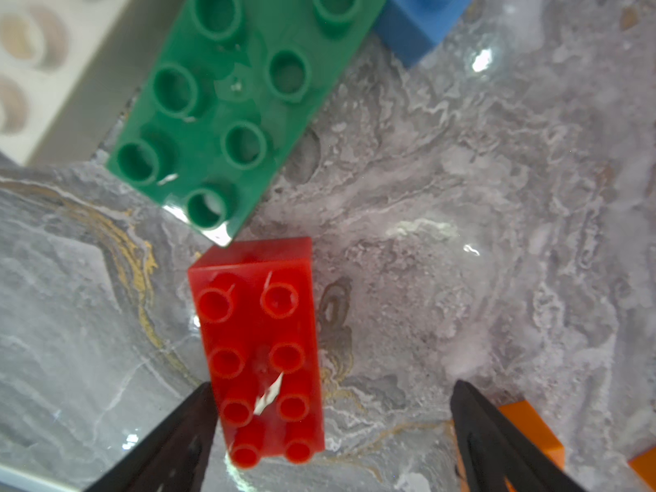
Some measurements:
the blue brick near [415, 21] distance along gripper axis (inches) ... 0.3
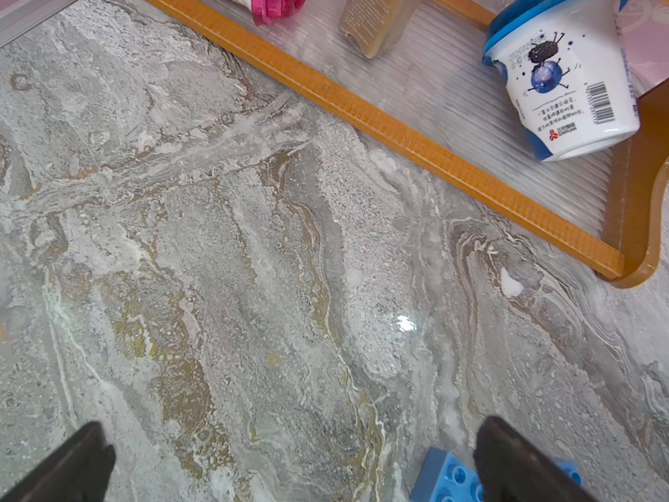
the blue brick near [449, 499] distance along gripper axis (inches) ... 2.3
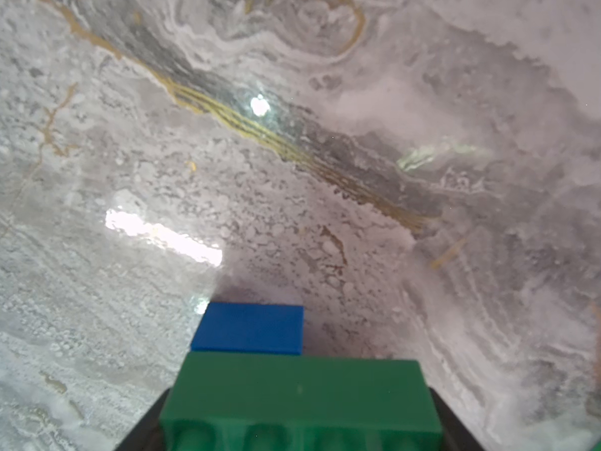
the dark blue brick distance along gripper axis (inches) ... 0.5
